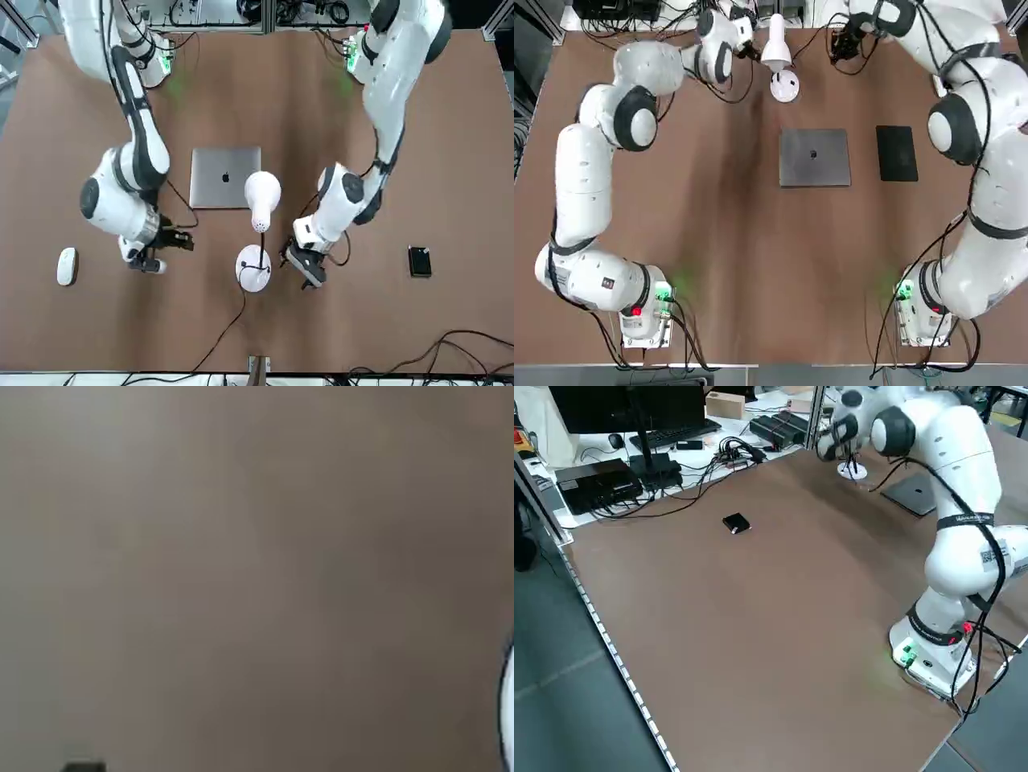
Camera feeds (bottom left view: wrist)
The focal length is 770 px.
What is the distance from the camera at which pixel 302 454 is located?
0.31 m

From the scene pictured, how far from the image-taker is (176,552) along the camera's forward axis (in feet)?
0.97

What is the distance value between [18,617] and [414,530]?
0.15 metres

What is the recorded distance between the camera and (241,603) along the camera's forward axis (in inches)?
11.21

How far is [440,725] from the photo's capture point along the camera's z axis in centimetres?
25.9

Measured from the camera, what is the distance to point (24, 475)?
12.37 inches

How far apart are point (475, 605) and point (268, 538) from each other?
8.2cm

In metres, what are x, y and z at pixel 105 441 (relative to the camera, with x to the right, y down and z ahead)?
(-0.060, -0.056, 0.319)

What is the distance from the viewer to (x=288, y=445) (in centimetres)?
31.2

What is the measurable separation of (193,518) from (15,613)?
0.235 ft

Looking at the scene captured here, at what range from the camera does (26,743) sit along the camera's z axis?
26.9 centimetres

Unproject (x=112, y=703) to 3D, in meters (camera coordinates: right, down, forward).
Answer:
(-0.047, 0.042, 0.272)

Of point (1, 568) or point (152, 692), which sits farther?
point (1, 568)

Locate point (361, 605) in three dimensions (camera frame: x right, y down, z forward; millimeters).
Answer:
(39, 10, 281)

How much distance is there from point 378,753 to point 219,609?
0.08 m

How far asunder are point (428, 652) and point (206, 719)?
0.264ft

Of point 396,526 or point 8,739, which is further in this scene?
point 396,526

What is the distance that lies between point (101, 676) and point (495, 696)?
137mm

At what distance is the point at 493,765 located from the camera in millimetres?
252

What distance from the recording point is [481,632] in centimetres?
27.2

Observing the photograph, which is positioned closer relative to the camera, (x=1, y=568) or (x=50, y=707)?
(x=50, y=707)
